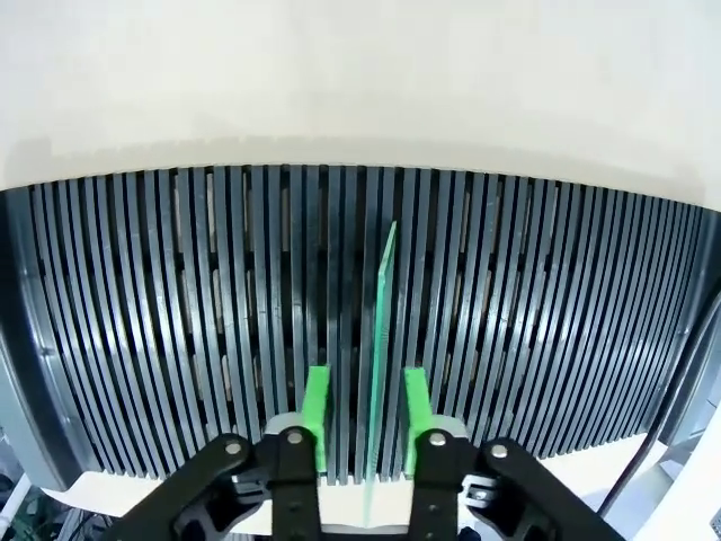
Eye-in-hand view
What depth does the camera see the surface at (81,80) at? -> 14.9 cm
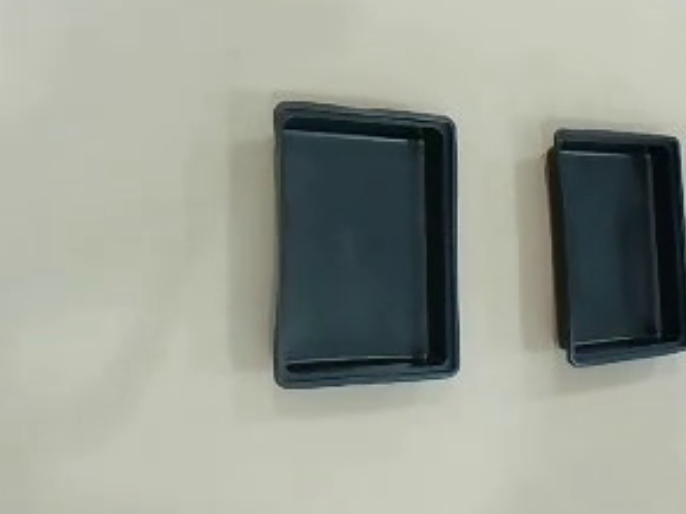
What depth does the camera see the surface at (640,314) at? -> 70.9 cm
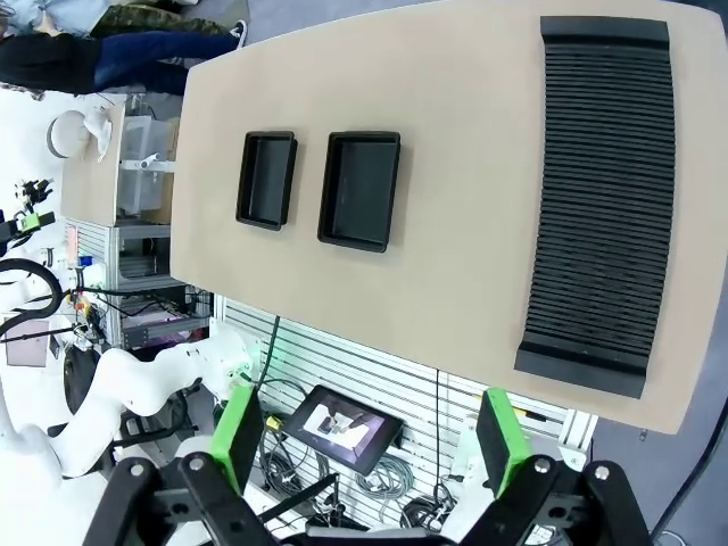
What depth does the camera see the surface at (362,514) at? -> 92.4 cm
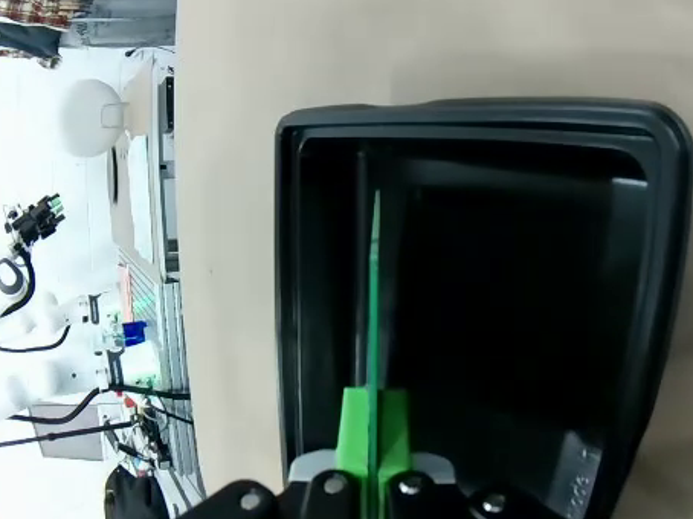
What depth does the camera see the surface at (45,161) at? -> 258.8 cm
